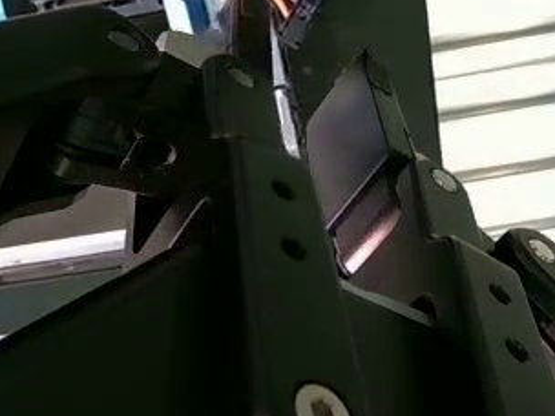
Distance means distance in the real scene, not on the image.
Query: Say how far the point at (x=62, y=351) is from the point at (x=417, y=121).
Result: Around 133 mm, point to point.
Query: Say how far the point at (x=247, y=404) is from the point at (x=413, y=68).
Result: Around 126 mm, point to point.
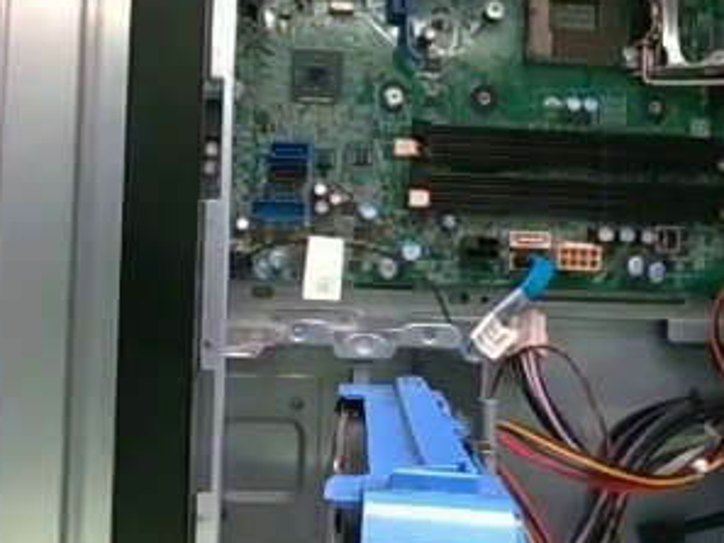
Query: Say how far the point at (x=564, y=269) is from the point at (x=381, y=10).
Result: Around 133 mm, point to point.
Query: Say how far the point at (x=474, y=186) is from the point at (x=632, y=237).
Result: Around 70 mm, point to point.
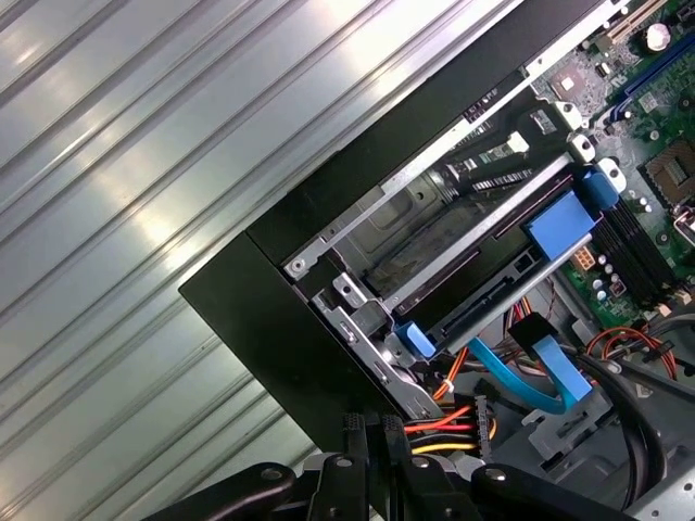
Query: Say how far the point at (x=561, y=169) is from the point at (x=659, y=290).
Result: Around 221 mm, point to point.
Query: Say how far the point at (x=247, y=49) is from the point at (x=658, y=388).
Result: Around 384 mm, point to point.
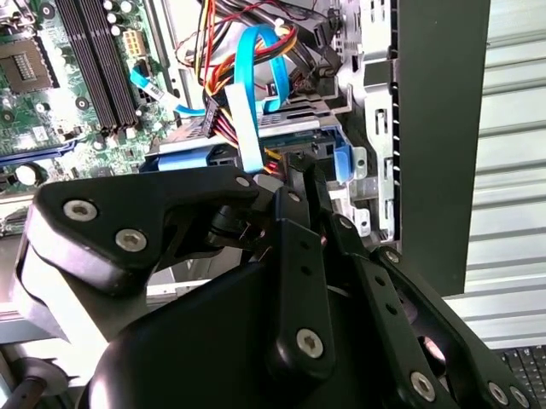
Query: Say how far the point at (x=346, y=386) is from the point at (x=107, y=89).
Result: Around 304 mm, point to point.
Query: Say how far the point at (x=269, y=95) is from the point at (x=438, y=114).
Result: Around 167 mm, point to point.
